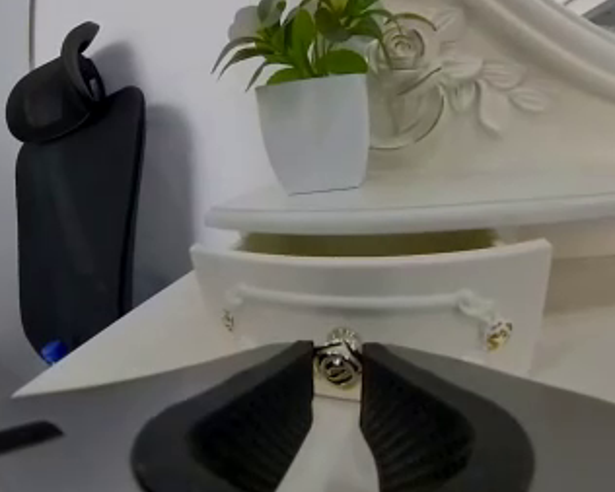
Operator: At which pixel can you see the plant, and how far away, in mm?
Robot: (314, 86), 150 millimeters
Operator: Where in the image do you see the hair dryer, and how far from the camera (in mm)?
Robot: Hair dryer not visible
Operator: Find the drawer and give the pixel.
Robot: (382, 277)
